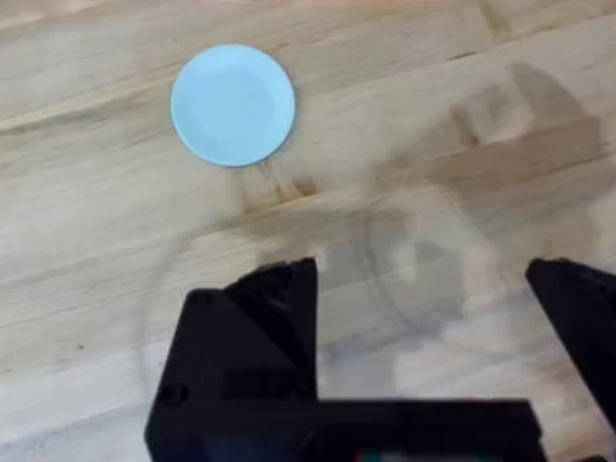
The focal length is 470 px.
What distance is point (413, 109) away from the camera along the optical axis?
0.45 metres

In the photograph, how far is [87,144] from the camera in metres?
0.44

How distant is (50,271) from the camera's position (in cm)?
43.4

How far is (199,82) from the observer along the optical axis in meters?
0.44

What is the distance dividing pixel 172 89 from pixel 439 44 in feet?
0.86

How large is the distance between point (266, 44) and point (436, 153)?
195mm

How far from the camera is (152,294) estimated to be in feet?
1.43

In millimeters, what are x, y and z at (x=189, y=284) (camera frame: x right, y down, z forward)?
(-111, 50, 438)

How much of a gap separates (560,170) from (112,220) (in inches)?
17.04

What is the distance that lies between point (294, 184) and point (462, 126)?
0.569 feet

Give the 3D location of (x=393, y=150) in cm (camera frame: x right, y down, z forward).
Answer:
(8.3, -7.7, 45.0)

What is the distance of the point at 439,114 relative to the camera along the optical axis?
17.85 inches

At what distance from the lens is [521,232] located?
0.45 meters

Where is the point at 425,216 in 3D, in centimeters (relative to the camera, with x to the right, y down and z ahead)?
(11.3, -1.4, 44.8)

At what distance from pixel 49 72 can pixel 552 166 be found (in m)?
0.49

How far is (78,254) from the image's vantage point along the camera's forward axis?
1.430 feet

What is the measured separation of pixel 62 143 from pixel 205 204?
0.14m

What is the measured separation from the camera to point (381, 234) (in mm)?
446
